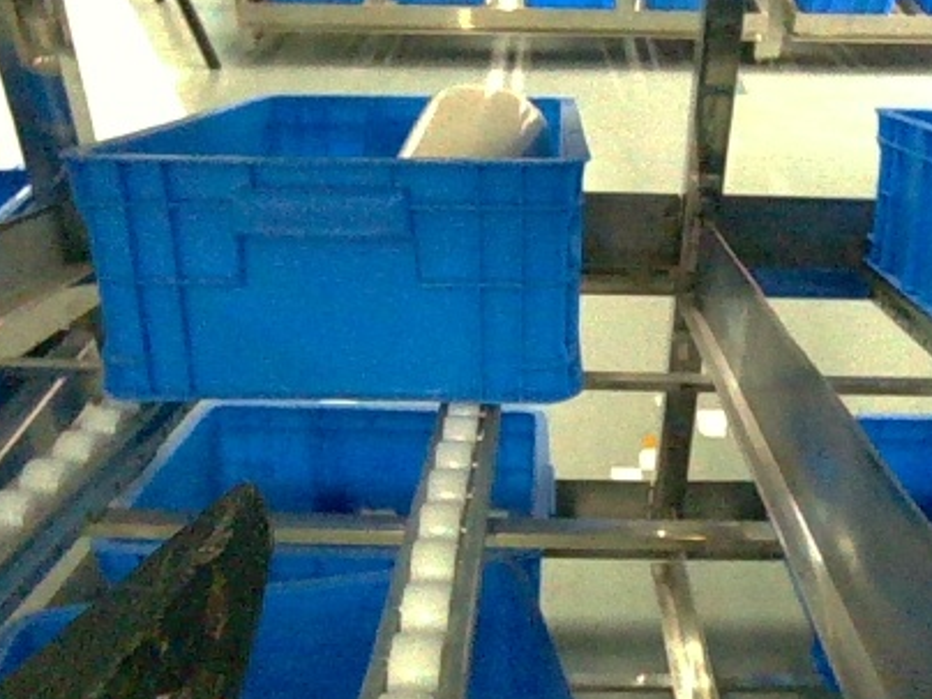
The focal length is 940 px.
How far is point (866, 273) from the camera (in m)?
0.97
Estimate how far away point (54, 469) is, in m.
0.53
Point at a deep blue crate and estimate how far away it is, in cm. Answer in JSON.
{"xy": [331, 252], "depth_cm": 57.4}
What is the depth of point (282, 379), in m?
0.60
